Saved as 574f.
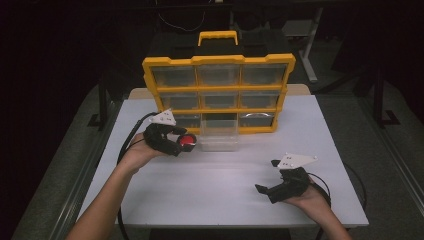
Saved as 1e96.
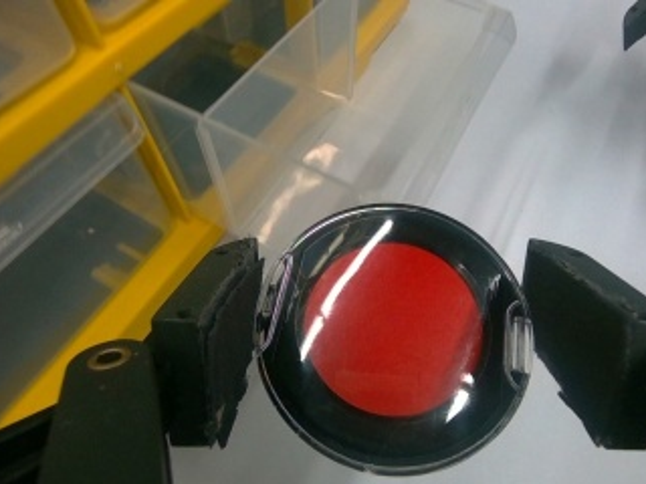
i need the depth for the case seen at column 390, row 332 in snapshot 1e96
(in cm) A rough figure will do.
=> 8
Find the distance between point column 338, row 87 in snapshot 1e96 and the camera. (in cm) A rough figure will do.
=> 26
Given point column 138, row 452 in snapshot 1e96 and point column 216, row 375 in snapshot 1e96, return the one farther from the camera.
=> point column 216, row 375 in snapshot 1e96
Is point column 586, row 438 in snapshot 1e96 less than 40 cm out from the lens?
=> yes
